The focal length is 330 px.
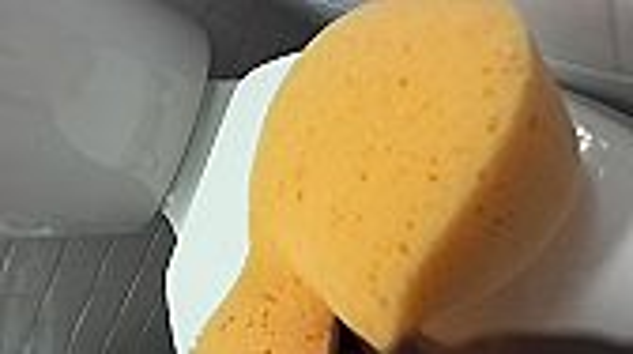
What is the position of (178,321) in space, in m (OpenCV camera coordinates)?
(-0.135, 0.149, 0.345)

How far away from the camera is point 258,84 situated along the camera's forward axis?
0.321 m

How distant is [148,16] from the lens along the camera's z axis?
0.401 metres

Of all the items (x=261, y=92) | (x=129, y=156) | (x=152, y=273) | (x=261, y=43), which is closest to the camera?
(x=261, y=92)

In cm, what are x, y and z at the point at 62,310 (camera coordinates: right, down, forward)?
(-52.7, 28.1, 70.2)

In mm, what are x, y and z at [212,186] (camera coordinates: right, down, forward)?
(-100, 7, 347)

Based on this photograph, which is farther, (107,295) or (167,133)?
(107,295)

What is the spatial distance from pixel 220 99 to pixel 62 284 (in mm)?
550

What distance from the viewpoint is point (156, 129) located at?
1.385 ft

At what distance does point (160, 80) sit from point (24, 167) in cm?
17.4

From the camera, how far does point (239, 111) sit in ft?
1.093

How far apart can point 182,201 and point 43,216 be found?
164 mm

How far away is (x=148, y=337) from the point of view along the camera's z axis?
0.887 m

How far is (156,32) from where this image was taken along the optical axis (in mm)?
403

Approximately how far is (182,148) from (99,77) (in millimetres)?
129

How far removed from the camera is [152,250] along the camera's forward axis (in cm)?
75.8

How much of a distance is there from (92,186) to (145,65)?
165 mm

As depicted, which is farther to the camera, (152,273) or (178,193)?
(152,273)

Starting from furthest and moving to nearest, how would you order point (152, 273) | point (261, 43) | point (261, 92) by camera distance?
point (152, 273) → point (261, 43) → point (261, 92)

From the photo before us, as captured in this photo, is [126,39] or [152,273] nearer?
[126,39]

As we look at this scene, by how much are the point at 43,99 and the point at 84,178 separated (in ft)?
0.339

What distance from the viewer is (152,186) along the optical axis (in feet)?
1.501

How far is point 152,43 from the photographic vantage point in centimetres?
39.8
